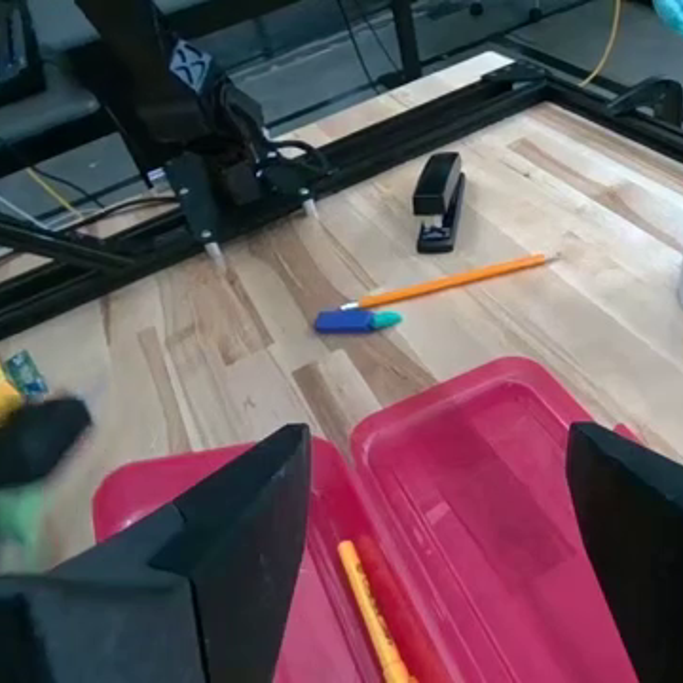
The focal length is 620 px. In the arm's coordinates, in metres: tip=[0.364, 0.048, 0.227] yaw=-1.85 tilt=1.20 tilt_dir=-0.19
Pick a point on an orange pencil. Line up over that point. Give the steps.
Orange pencil: pixel (452, 281)
Spot straight below the gripper: below the image
Error right in the image ≈ -0.010 m
Error up in the image ≈ 0.335 m
Image right, in the arm's axes = (cos(yaw), sin(yaw)) = (cos(-1.85), sin(-1.85)) = (-0.276, -0.961)
Image up, in the arm's axes = (-sin(yaw), cos(yaw)) = (0.961, -0.276)
Move = error right × image right + error up × image up = -0.010 × (-0.276, -0.961) + 0.335 × (0.961, -0.276) = (0.325, -0.083) m
New position = tip + move = (0.364, 0.048) + (0.325, -0.083) = (0.689, -0.035) m
Length of the move = √(0.325² + (-0.083)²) = 0.335 m
Lined up before the move (within 0.02 m)? 0.335 ≥ 0.02, so no
